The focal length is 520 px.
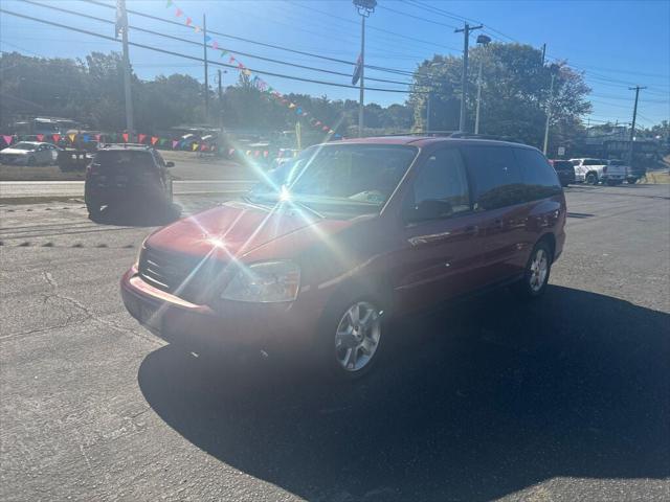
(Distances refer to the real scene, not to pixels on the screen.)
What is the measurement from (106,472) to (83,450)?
0.93 feet

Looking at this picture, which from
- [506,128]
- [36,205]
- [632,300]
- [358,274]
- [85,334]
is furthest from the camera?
[506,128]

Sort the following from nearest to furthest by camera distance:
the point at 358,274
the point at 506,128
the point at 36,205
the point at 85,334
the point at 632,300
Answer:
the point at 358,274 → the point at 85,334 → the point at 632,300 → the point at 36,205 → the point at 506,128

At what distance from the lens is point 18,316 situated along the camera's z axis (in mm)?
5039

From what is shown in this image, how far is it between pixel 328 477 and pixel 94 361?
2.29 metres

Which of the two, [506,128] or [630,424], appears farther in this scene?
[506,128]

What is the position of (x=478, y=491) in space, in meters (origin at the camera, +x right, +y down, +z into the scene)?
(0.75, 1.26, 2.72)

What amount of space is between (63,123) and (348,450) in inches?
2331

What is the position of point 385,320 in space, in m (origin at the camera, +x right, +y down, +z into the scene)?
(0.40, 0.54, 4.06)

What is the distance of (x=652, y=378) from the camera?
4.24 metres

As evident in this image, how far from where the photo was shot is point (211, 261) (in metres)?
3.48

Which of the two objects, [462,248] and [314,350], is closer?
[314,350]

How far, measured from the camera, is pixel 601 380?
4152 millimetres

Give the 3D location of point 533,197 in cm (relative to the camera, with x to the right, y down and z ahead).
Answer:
(232, -63, 608)

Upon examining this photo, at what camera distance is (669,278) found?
7836mm

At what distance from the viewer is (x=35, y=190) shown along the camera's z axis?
55.8ft

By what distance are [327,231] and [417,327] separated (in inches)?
74.2

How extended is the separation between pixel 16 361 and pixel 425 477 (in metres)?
3.23

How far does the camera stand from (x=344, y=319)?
3.72 m

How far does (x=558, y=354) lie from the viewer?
4652 mm

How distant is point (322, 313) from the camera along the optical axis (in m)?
3.49

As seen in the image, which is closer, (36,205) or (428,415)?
(428,415)

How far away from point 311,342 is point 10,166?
98.3ft
